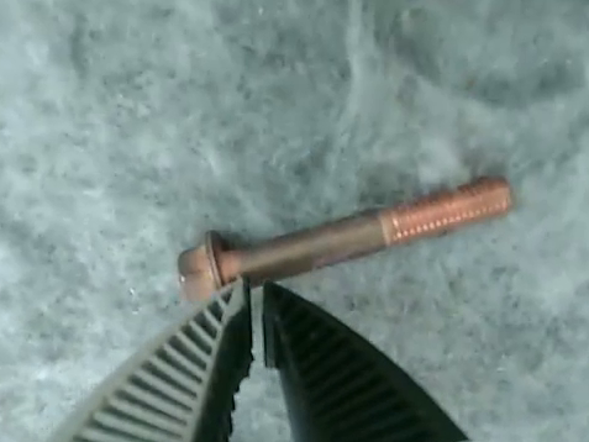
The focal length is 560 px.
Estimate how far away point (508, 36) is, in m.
0.119
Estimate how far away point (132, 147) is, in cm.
12.7
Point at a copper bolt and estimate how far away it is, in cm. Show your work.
Position in the image: (347, 236)
Opposite edges: (179, 273), (509, 184)
Apparent size = sqrt((509 - 179)^2 + (273 - 184)^2) = 342 px
Physical size ≈ 8.1 cm
Distance from the camera = focal length * physical size / apparent size = 560 * 8.1 / 342 = 13.3 cm
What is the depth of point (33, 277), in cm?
14.3
